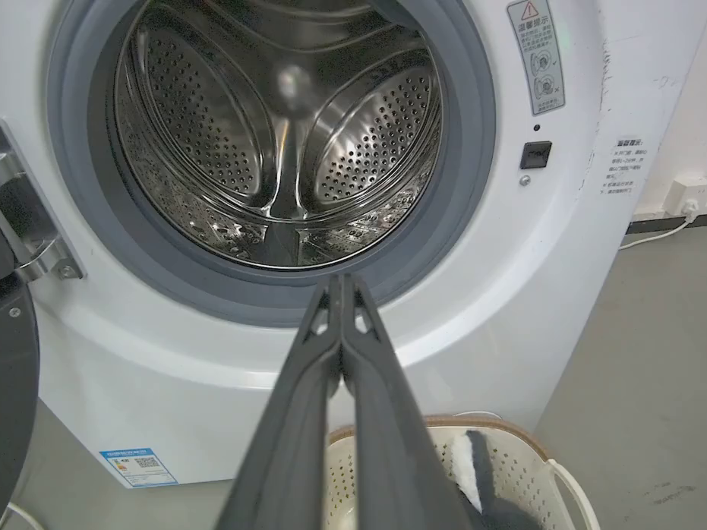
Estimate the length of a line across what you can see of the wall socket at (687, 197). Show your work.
Actual span ≈ 11.5 cm
Edges: (678, 215), (699, 174)
Span in the image = sqrt((699 - 678)^2 + (215 - 174)^2) = 46 px
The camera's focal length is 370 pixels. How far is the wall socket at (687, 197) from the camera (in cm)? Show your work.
Distance from the camera = focal length * actual span / span in the image = 370 * 11.5 / 46 = 92.5 cm
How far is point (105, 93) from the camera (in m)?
0.268
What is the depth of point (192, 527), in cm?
51.7
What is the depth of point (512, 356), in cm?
41.7
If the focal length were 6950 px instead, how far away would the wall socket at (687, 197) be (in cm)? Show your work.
Distance from the camera = focal length * actual span / span in the image = 6950 * 11.5 / 46 = 1737.5 cm
